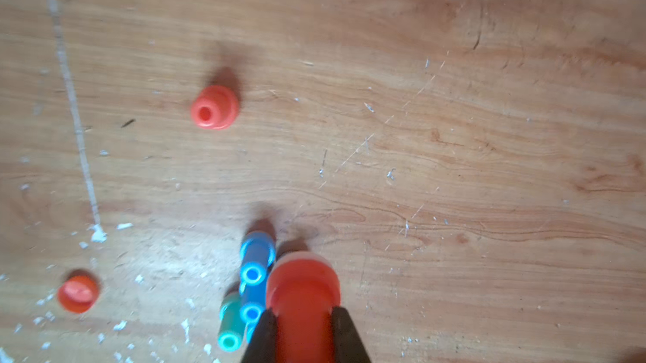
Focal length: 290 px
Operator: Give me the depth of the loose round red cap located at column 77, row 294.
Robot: 21.9 cm.
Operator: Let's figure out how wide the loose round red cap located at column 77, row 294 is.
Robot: 3.1 cm.
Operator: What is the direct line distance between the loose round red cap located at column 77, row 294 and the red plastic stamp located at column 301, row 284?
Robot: 22.1 cm.
